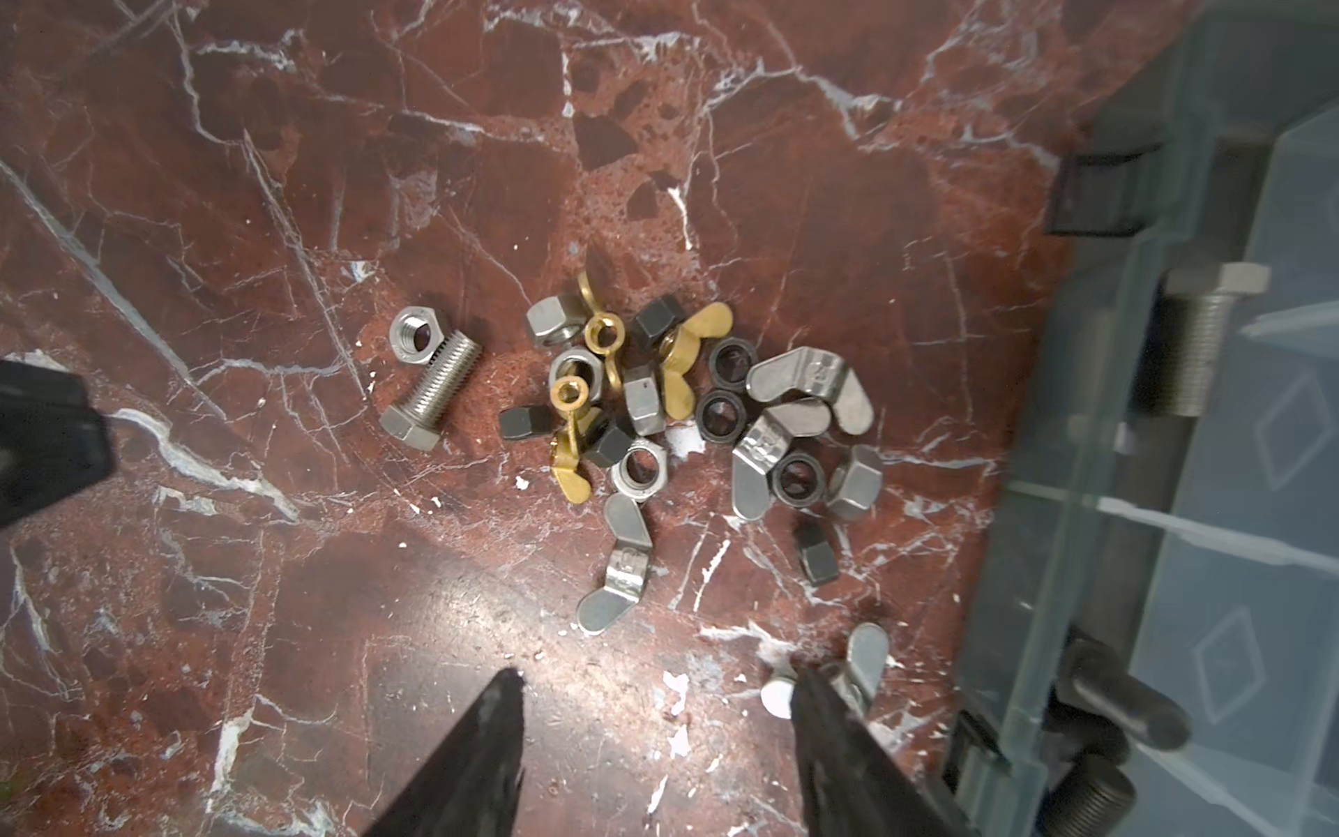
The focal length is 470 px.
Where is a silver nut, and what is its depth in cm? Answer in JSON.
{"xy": [858, 478], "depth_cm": 17.6}
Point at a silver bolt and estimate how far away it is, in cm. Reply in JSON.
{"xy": [411, 420], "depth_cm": 19.8}
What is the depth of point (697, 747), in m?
0.205
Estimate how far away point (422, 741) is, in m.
0.220
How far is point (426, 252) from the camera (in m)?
0.221
